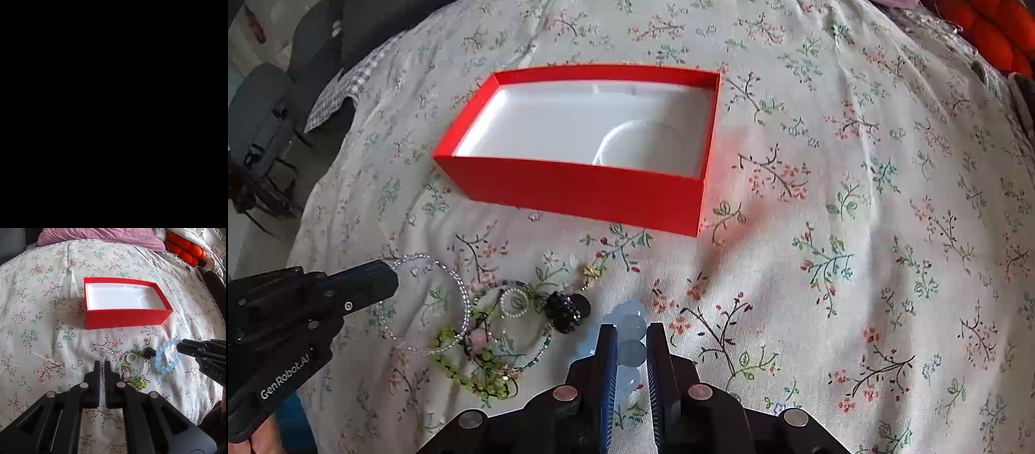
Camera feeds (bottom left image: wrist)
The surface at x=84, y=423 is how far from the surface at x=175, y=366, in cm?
21.0

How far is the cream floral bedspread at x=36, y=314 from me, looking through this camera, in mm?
182

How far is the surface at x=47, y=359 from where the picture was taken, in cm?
15.8

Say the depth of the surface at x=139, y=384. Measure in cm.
18.0

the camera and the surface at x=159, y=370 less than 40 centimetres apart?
yes

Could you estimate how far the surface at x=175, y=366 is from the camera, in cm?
20.5

